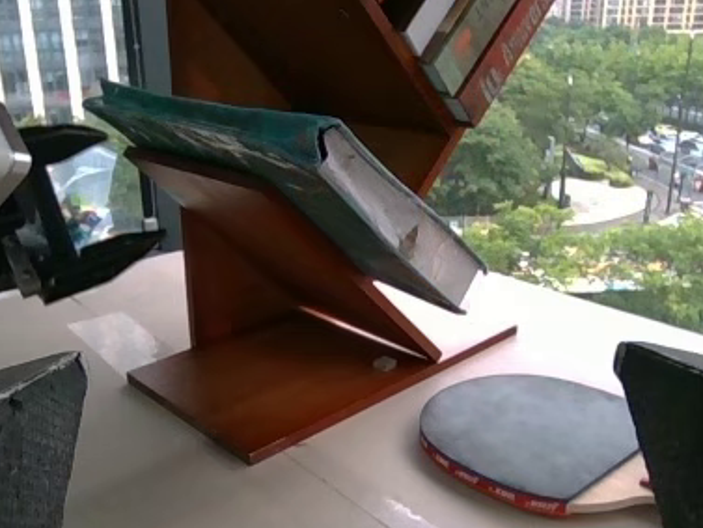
What's nearer the camera in this picture, the wooden bookshelf @ (x=252, y=336) or point (x=306, y=180)?
point (x=306, y=180)
How much is the distance from point (x=211, y=282) to the wooden bookshelf @ (x=252, y=336) in inches? Round it.
2
Tell me the distance from the viewpoint to point (x=211, y=282). (in inches) Round it.
22
Judging from the image, how far is point (x=467, y=62) from point (x=325, y=236) in inches? Round it.
5
Camera-to-point (x=459, y=489) range in inches? Round it.
16
What's the z-distance of point (x=325, y=236) from the camera in inches? Round it.
17
